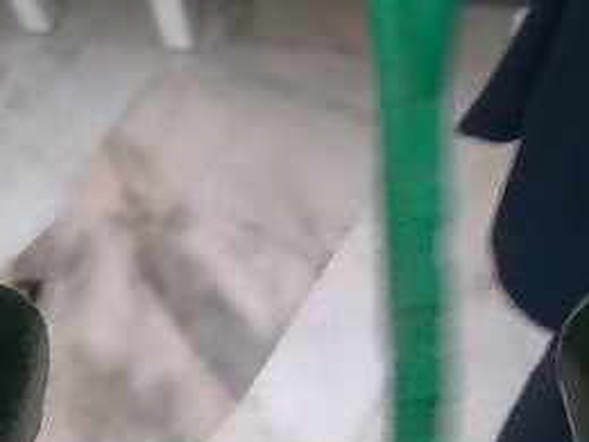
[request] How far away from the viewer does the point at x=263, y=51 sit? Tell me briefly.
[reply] The point at x=263, y=51 has a depth from the camera of 1.05 m.
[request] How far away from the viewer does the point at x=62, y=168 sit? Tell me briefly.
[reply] The point at x=62, y=168 has a depth from the camera of 1.00 m.
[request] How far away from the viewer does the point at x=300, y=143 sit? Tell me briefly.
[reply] The point at x=300, y=143 has a depth from the camera of 0.99 m.
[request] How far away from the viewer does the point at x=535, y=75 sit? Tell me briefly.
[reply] The point at x=535, y=75 has a depth from the camera of 0.30 m.
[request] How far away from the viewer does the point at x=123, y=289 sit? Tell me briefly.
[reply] The point at x=123, y=289 has a depth from the camera of 0.92 m.
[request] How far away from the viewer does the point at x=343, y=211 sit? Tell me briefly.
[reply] The point at x=343, y=211 has a depth from the camera of 0.94 m.
